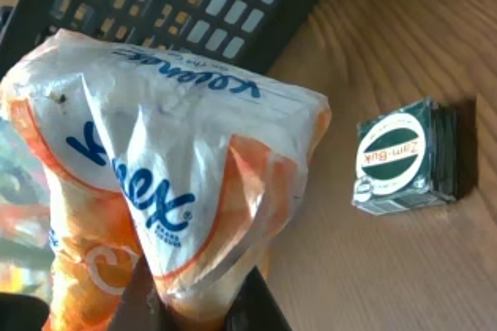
Assuming x increases rightward, does the dark green Zam-Buk box @ [404, 178] have a larger x-coordinate than the image's centre pixel?
yes
If someone accidentally deleted half the image and the orange-and-white packet @ [171, 137] survived, which half went, left or right?
right
Suppose a robot must pull the dark green Zam-Buk box @ [404, 178], not push it, so it ends up further off-centre in the image. Which side of the dark green Zam-Buk box @ [404, 178] should the gripper hold, left or right?
right
If you had to point to where the orange-and-white packet @ [171, 137] isn't, would you point right or left of centre?
right
